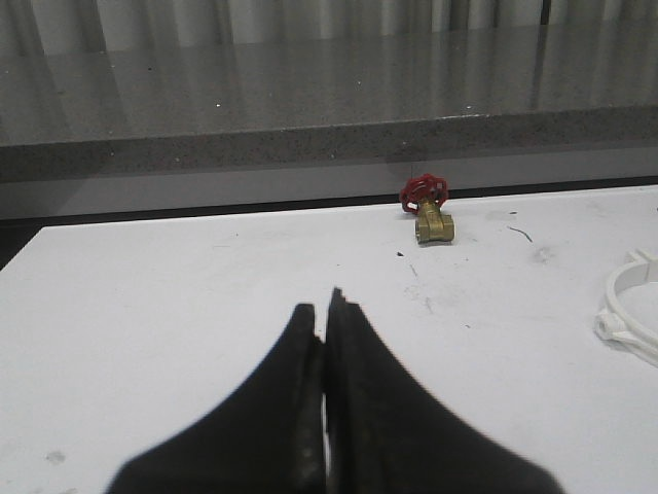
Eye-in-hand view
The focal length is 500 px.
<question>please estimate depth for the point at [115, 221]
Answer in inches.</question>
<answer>roughly 22.6 inches</answer>
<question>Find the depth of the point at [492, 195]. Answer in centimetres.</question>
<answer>roughly 58.4 centimetres</answer>
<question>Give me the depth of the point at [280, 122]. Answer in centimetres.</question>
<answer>roughly 55.1 centimetres</answer>
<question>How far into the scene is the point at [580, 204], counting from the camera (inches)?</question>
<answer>roughly 21.5 inches</answer>
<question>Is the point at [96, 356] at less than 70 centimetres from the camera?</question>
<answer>yes</answer>
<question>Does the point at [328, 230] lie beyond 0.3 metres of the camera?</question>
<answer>yes</answer>
